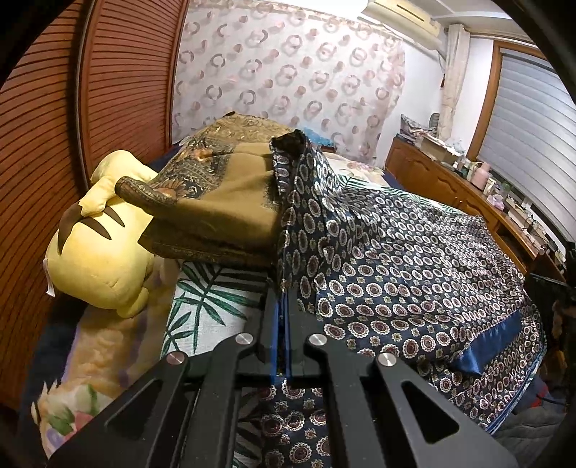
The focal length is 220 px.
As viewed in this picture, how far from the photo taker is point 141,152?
30.30 inches

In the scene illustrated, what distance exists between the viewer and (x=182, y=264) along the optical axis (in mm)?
179

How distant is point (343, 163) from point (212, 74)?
1.426m

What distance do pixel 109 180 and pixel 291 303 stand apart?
44.9 cm

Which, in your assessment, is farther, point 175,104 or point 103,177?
point 175,104

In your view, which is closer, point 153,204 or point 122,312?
point 153,204

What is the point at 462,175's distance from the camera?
136.9cm

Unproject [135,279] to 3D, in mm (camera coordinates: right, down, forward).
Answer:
(-279, 72, 351)

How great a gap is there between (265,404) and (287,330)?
70mm

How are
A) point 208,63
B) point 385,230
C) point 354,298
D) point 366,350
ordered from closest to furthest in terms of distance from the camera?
point 366,350 < point 354,298 < point 385,230 < point 208,63

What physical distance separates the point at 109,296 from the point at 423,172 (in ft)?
7.124

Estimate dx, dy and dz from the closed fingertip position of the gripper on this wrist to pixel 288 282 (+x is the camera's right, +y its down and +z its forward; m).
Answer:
(0.004, -0.009, 0.011)

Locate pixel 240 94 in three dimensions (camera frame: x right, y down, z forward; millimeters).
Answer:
(-376, -1324, 1664)

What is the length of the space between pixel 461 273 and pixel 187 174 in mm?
383

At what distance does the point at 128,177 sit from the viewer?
0.484ft

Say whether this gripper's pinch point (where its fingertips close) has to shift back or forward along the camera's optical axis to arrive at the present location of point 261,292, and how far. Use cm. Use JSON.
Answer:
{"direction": "forward", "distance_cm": 4.6}

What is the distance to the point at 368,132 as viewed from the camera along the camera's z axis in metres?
1.951

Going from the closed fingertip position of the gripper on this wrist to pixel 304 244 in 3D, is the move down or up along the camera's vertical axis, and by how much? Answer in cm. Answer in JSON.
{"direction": "up", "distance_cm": 3.2}

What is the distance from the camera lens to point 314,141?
1.855m

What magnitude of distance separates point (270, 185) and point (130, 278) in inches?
12.67

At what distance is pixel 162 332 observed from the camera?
1.156ft

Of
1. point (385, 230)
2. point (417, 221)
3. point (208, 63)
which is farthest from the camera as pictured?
point (208, 63)

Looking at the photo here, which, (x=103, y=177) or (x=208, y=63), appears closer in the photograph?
(x=103, y=177)

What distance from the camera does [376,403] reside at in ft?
0.180

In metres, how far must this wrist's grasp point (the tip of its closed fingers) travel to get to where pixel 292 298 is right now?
0.022

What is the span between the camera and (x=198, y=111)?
1.711 m

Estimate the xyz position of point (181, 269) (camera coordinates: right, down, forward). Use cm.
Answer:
(-8.5, 2.4, 17.4)
